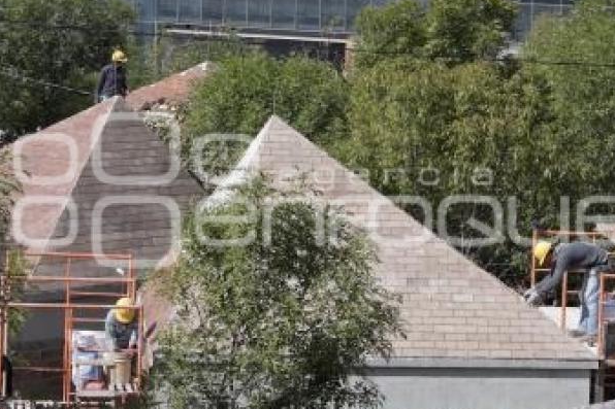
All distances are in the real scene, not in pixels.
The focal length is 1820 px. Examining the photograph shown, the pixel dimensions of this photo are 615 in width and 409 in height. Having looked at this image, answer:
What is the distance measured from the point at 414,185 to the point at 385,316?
626 inches

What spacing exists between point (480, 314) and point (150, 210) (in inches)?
239

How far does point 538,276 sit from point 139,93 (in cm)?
1978

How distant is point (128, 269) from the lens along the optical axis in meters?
20.6

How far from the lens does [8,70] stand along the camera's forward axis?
47.0 meters

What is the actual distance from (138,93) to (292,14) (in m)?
24.3

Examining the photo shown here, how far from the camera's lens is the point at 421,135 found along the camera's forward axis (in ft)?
96.7

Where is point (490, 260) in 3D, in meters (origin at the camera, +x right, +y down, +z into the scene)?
(2.95, 0.90, 29.25)

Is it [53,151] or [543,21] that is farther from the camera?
[543,21]

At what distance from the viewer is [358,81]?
110ft

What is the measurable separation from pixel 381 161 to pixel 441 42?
15140 millimetres

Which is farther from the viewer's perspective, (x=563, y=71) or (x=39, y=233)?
(x=563, y=71)

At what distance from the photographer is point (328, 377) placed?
43.7ft

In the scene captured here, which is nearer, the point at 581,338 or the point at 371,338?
the point at 371,338

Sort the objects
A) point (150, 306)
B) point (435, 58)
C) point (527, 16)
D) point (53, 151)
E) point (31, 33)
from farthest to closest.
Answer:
point (527, 16) > point (31, 33) > point (435, 58) > point (53, 151) > point (150, 306)

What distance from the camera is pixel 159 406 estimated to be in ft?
44.6

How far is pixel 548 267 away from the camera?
80.3ft

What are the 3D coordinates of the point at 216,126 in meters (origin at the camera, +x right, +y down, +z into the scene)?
(-1.73, -1.49, 34.52)

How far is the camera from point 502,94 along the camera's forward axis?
3068 centimetres

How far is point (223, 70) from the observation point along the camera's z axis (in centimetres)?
3713

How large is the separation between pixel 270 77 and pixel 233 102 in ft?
3.61

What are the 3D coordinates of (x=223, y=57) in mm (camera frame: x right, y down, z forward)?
(-2177, -3820, 47027)

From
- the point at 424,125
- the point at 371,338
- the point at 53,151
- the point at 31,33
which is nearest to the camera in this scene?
the point at 371,338
